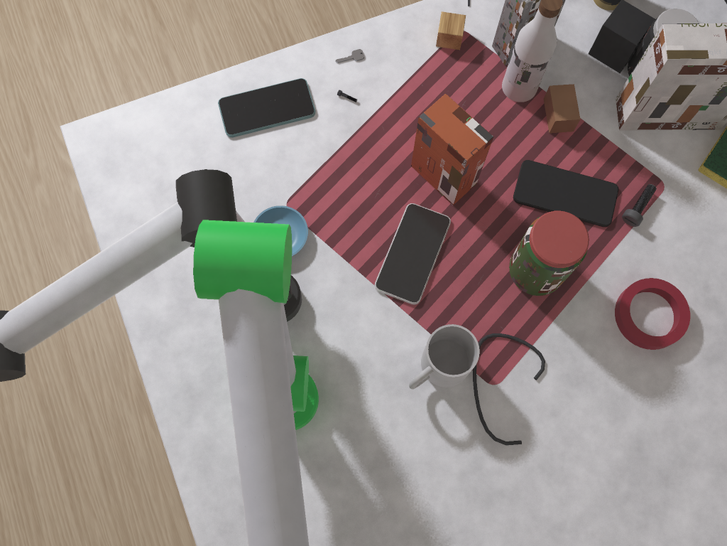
- Tell me the distance between the camera and the phone at (266, 107).
- 1.30 meters
- Depth to the spot at pixel (613, 30), please.
- 1.26 meters
- how about the bottle at (532, 53), is it farther than 0.8 meters from the camera
Yes or no?
- yes
- The block at (561, 108) — depth?
- 1.27 meters
- Please tell me the depth of the jar at (549, 253) as seen from the camera.
- 1.08 meters
